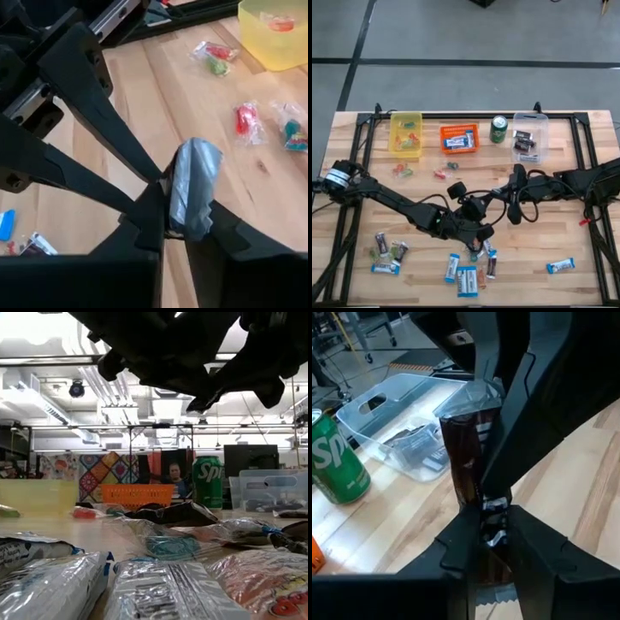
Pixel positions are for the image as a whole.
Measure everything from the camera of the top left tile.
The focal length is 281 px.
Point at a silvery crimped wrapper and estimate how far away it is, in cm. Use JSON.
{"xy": [190, 201], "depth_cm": 7.9}
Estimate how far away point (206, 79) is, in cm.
43.5
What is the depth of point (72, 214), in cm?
30.9
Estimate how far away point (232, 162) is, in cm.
32.3
